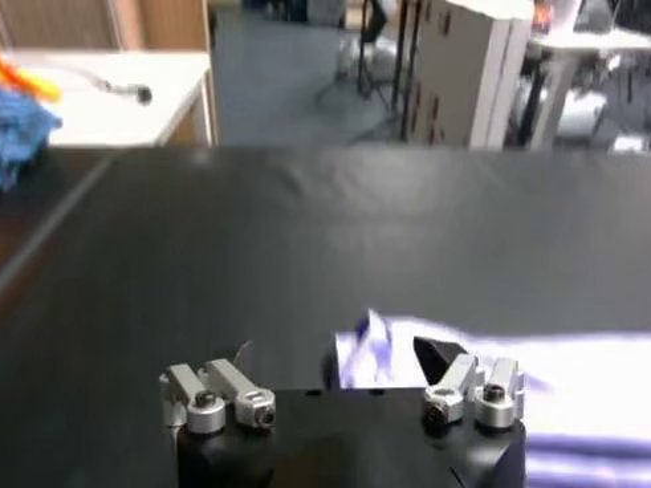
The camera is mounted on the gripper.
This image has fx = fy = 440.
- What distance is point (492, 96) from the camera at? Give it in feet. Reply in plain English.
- 4 ft.
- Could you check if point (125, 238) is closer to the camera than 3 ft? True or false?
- true
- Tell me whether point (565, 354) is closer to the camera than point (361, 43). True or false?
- true
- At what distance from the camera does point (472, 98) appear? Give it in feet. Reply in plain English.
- 4 ft from the camera.
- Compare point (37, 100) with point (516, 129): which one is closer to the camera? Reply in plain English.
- Point (37, 100), by the look of it.
